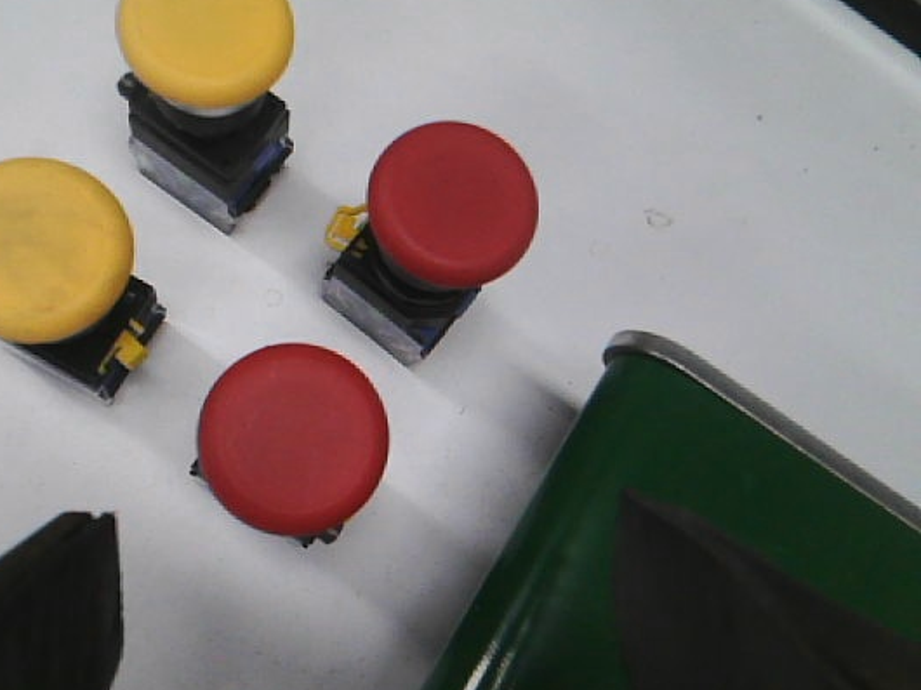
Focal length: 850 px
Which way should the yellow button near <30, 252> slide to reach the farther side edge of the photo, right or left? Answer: right
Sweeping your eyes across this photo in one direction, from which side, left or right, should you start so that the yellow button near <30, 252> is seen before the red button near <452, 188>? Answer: left
